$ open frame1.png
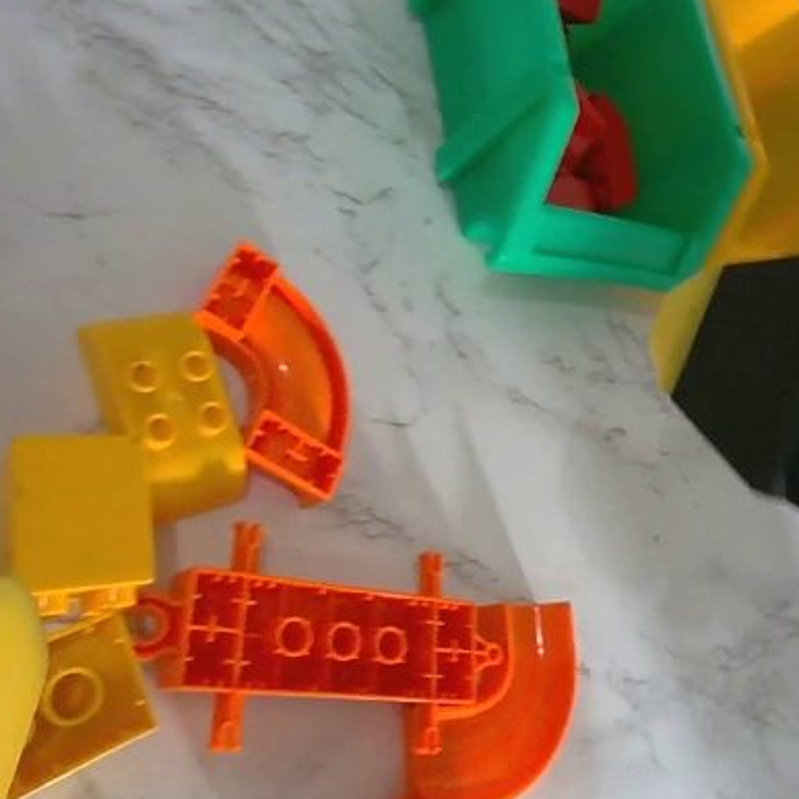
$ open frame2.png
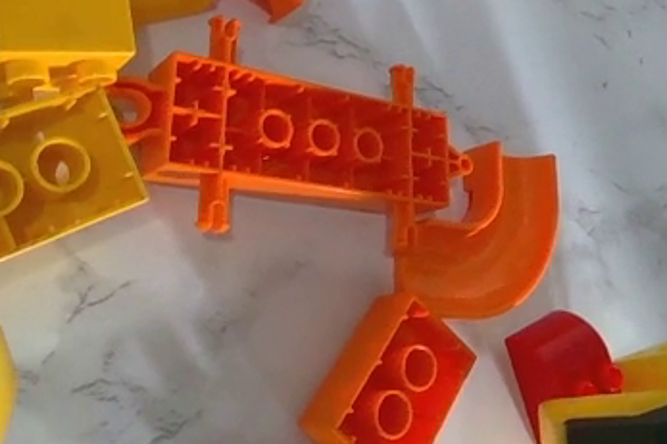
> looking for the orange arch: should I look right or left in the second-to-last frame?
left
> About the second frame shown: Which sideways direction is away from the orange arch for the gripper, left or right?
left
